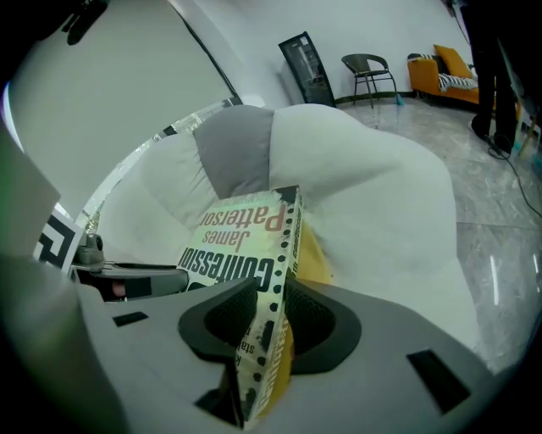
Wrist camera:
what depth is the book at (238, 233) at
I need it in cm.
13.5

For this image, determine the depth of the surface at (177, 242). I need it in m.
0.294

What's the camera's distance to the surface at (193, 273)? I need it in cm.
13.9

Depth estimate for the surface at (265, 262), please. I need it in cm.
11.3

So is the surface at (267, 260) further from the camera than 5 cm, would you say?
yes

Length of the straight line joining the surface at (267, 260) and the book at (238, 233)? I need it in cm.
4.4

